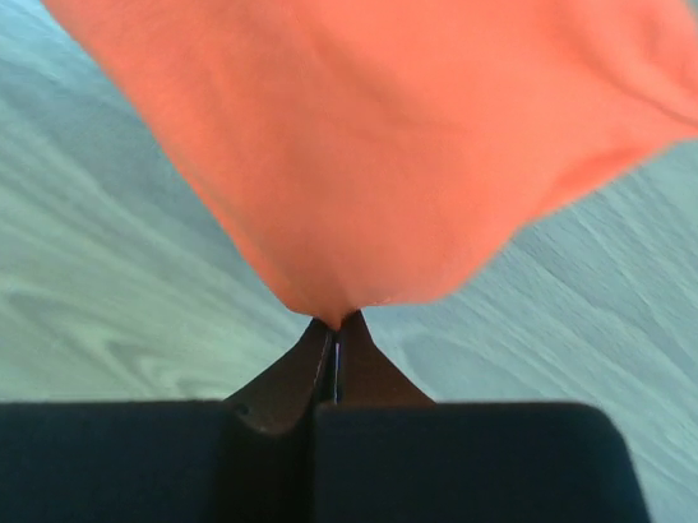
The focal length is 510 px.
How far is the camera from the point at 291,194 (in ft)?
0.513

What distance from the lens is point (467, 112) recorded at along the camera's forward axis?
14.6 cm

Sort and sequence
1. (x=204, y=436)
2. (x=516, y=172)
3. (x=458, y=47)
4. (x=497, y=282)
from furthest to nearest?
(x=497, y=282) > (x=516, y=172) > (x=458, y=47) > (x=204, y=436)

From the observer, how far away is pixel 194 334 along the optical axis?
0.181 m

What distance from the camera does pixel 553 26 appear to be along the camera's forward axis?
13.4 cm

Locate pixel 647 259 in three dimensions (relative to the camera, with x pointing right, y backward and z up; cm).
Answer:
(11.1, -18.3, 0.1)

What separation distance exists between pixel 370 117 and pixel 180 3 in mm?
58

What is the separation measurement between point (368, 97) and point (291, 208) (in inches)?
1.63

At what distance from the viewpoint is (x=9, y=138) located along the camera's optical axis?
0.448 ft

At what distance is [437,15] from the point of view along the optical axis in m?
0.131

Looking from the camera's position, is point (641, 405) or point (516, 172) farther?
point (641, 405)

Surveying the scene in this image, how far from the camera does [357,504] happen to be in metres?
0.030

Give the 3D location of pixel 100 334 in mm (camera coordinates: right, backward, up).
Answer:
(-87, -177, -25)

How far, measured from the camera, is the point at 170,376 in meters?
0.191

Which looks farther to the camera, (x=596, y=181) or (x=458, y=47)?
(x=596, y=181)

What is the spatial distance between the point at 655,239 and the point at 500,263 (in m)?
0.058

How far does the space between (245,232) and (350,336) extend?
6.0 cm

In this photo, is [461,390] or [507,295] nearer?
[507,295]

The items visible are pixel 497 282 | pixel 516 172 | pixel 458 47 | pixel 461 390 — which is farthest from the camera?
pixel 461 390

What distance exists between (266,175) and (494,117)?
0.070 m

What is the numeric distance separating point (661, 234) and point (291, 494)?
0.174 metres

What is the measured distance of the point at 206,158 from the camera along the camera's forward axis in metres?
0.145

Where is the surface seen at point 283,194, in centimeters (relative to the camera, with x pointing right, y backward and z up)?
(-2.0, -15.6, 2.1)
